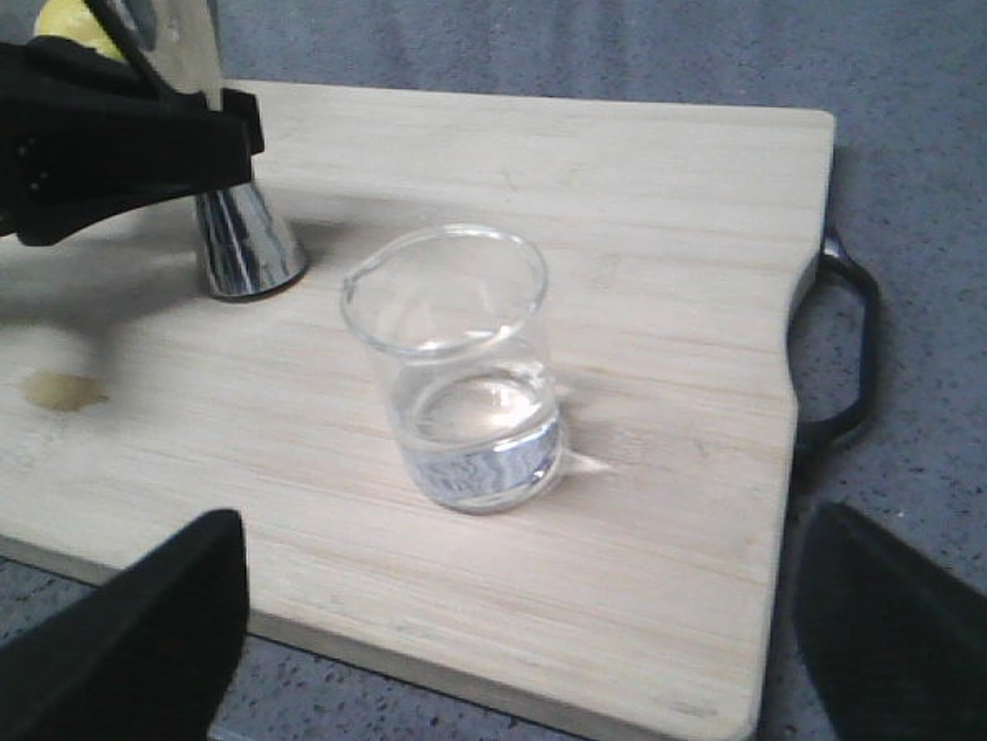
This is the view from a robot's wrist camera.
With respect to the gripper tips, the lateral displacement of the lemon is 21.3 cm to the left.
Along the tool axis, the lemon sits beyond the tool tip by 30.9 cm.
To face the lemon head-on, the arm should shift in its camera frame up.
